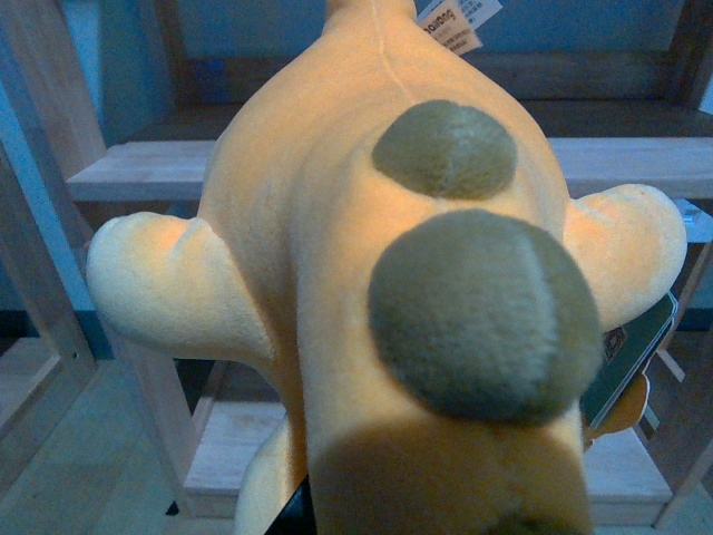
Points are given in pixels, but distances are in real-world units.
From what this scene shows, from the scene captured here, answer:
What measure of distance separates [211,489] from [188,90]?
1.670ft

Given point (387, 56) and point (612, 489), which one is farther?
point (612, 489)

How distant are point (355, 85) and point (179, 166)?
29.8 centimetres

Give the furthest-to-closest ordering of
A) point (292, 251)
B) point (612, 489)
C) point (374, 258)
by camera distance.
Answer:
1. point (612, 489)
2. point (292, 251)
3. point (374, 258)

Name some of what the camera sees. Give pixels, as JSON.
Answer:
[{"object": "paper tag", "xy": [451, 23]}, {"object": "orange-yellow plush animal", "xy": [333, 223]}]

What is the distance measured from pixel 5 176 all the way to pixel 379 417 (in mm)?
838

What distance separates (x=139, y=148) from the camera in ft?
1.339

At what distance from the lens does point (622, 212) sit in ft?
0.431

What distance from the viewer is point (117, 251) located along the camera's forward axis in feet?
0.375

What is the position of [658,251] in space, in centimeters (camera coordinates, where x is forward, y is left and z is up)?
(12.9, -8.9, 0.6)

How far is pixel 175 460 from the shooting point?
0.543m

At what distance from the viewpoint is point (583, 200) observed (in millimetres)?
136

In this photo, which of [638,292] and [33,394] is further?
[33,394]

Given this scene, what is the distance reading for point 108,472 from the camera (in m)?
0.678

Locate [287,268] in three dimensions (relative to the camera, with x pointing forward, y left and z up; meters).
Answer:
(0.096, 0.015, 0.001)

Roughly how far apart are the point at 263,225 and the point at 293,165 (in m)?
0.015

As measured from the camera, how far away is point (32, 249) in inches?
29.37

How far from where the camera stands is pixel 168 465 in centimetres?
53.9
